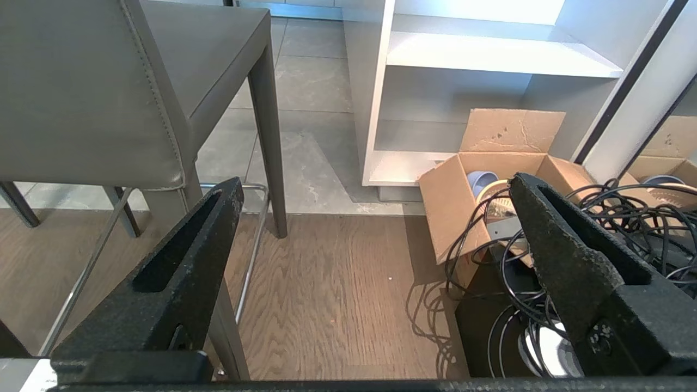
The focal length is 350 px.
Input: Looking at this photo, is point <459, 248> or point <378, 200> farther from where the picture was taken? Reply in plain English.
Output: The more distant is point <378, 200>.
Input: Kindly provide the distance between point <459, 248> and point <31, 238>. Reply in plain English.
Output: About 103.6 cm.
Input: How far is point <69, 305> away from point <378, 200>? Reply in plain English.
Output: The distance is about 75.9 cm.
Input: Determine the distance from point <240, 268> to point <578, 161>. Reply in plain English.
Output: I'd say 91.7 cm.
Input: Who's closer to the camera, point <69, 305> or point <578, 161>? Reply in plain English.
Output: That would be point <69, 305>.
